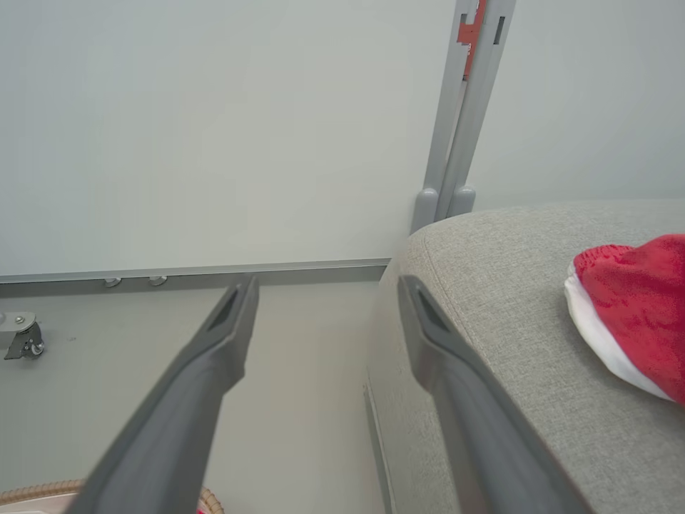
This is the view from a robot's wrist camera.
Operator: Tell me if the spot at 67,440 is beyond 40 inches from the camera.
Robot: no
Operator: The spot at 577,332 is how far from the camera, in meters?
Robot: 0.232
